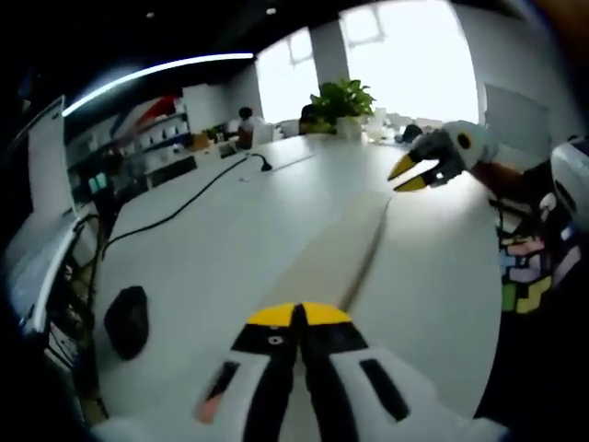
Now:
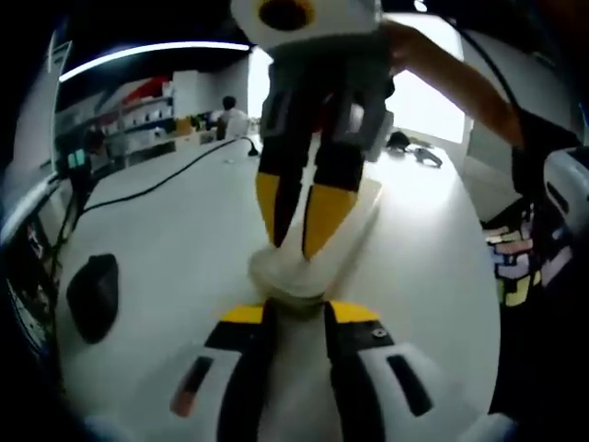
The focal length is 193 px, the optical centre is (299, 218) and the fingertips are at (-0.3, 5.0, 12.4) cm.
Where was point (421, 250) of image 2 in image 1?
[431, 253]
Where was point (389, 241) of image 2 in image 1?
[400, 246]
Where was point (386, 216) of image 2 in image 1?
[397, 220]
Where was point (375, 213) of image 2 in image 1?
[385, 217]
